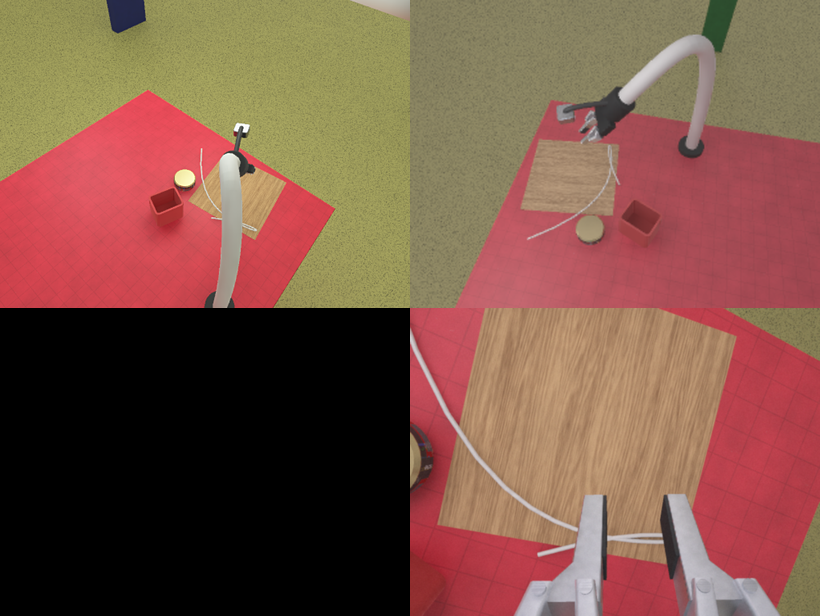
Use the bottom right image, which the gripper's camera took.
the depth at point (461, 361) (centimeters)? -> Maybe 29.5 cm.
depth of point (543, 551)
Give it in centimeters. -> The camera is 32.7 cm from point (543, 551).
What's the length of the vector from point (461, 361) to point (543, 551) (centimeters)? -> 22.3 cm
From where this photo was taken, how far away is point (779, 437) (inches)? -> Its depth is about 14.5 in.
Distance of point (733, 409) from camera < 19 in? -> yes
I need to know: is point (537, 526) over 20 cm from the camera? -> yes
